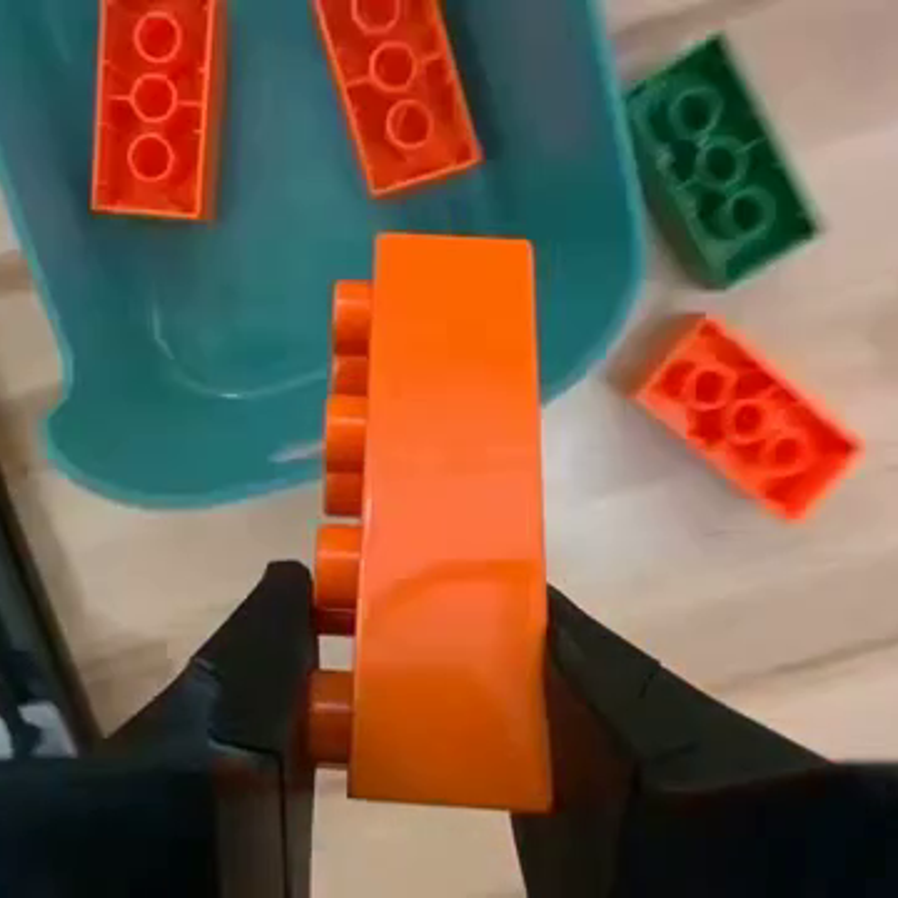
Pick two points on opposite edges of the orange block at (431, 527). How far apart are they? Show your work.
Physical size ≈ 6.7 cm
Edges: (431, 235), (431, 804)
Size in pixels = 804 - 235 = 569 px
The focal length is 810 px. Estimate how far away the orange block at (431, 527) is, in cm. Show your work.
Distance = focal length × physical size / size in pixels = 810 × 6.7 / 569 = 9.5 cm
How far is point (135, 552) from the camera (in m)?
0.276
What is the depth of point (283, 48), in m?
0.242
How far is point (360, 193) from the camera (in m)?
0.248
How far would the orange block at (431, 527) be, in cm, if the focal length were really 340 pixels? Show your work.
Distance = focal length × physical size / size in pixels = 340 × 6.7 / 569 = 4.0 cm
